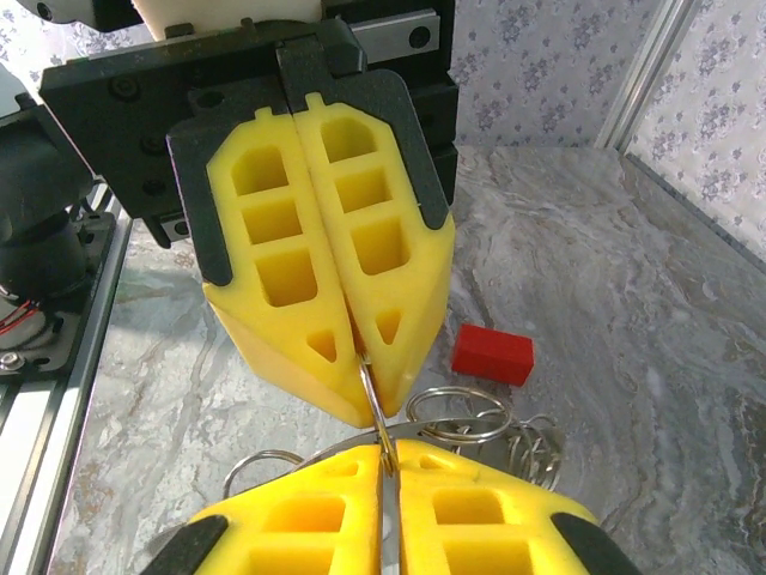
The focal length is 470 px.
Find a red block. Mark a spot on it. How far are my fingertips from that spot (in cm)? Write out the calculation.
Where the fingertips would meet: at (389, 465), depth ≈ 9.3 cm
Red block: at (491, 352), depth ≈ 36.8 cm
Ahead = object depth - fingertip depth = 36.8 - 9.3 = 27.5 cm
Right of the fingertips ≈ 8.3 cm
Down from the fingertips ≈ 1.6 cm
Distance = √(ahead² + right² + down²) = √(27.5² + 8.3² + 1.6²) = 28.8 cm
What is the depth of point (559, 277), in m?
0.50
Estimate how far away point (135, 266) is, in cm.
42.9
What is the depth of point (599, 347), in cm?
42.8
